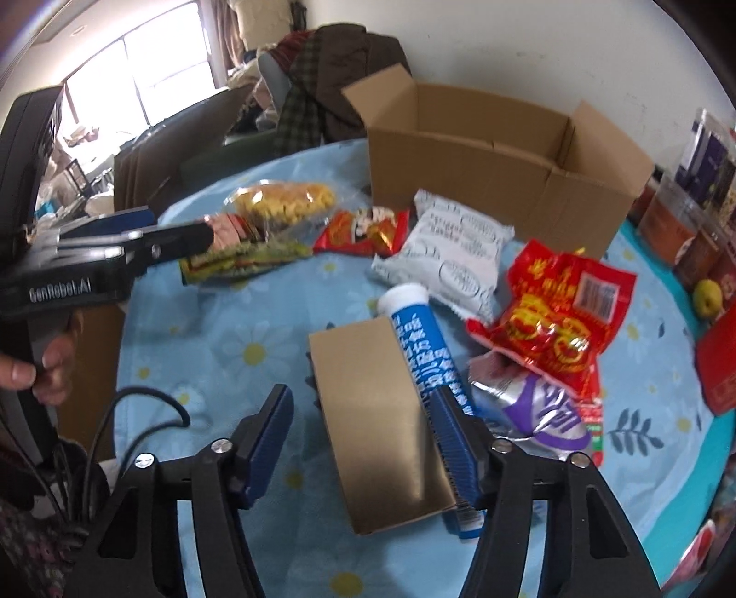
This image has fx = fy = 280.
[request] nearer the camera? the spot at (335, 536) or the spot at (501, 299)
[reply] spot at (335, 536)
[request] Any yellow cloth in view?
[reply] no
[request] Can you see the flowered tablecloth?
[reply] yes
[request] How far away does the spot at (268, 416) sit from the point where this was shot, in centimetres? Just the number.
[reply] 8.8
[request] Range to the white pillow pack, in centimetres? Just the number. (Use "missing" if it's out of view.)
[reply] 17.1
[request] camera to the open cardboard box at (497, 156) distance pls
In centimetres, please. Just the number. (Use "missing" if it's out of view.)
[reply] 16.2
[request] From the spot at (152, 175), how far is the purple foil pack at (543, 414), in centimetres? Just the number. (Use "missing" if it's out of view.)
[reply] 99.8
